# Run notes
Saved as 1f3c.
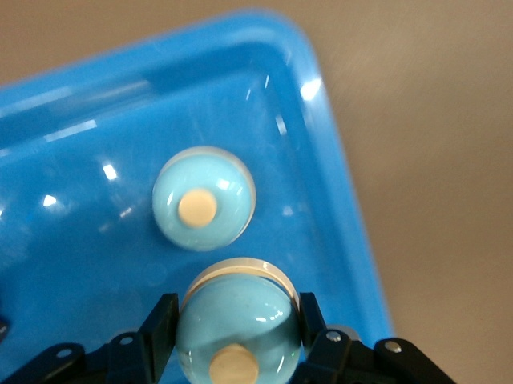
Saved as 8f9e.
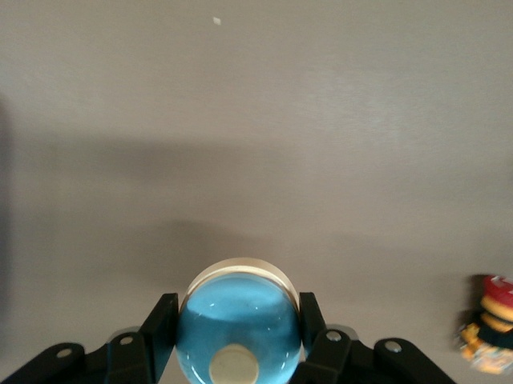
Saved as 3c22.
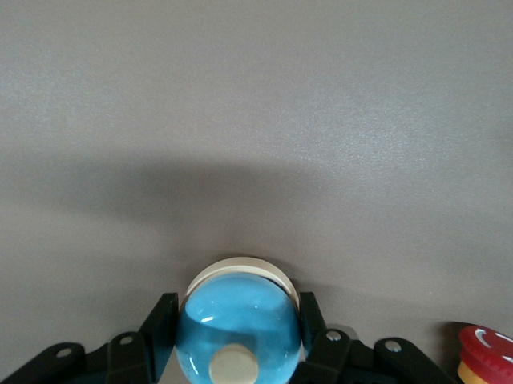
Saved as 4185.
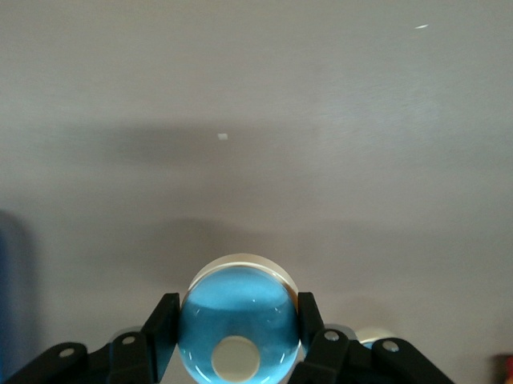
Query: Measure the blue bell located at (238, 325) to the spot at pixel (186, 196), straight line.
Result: 144 millimetres
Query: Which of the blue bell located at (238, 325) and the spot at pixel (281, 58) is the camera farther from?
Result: the spot at pixel (281, 58)
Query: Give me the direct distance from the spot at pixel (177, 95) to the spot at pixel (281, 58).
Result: 84 millimetres
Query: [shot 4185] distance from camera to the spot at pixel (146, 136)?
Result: 245 millimetres
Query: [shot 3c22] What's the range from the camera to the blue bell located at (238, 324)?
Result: 127 millimetres
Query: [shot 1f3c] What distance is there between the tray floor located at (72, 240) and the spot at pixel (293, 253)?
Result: 148 millimetres
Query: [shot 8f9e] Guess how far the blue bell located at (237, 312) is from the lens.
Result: 130 millimetres
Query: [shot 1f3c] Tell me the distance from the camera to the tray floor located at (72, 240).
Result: 204 millimetres
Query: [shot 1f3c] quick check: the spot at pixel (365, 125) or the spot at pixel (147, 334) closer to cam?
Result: the spot at pixel (147, 334)
